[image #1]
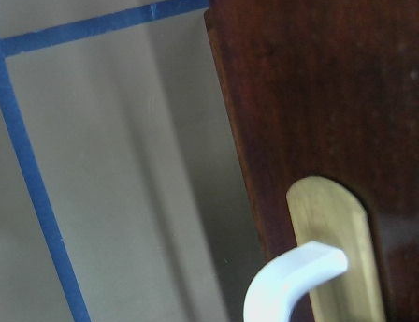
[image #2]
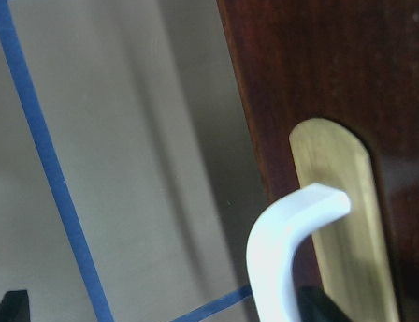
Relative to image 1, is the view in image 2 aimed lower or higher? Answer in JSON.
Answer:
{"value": "lower"}
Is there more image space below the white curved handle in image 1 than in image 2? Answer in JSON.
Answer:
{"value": "no"}
